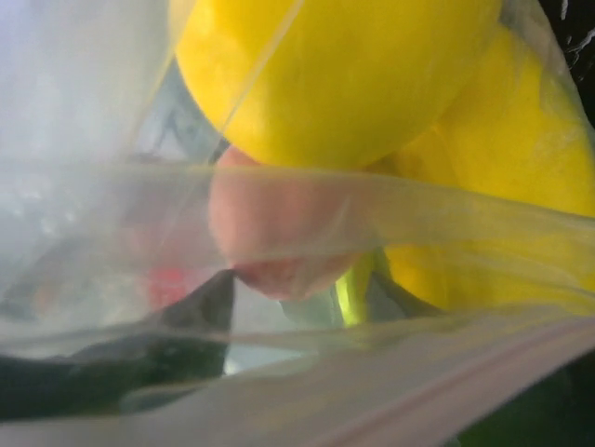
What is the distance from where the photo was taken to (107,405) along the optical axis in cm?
5.6

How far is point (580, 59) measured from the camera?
0.494 feet

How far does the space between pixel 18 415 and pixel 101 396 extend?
0.041 ft

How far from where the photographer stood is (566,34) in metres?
0.15

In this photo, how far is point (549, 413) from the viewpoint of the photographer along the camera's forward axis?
43 mm

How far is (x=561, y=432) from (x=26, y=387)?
2.45 inches

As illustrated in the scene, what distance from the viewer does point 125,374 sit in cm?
5.8

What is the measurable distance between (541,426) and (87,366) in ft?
0.20

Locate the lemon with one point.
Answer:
(344, 65)

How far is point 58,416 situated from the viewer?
47 mm

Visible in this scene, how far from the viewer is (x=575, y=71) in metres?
0.15

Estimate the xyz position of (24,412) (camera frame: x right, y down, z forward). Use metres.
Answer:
(-0.032, 0.022, 0.042)

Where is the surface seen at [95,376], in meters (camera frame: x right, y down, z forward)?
(-0.029, 0.021, 0.050)

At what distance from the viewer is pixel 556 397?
4.2cm
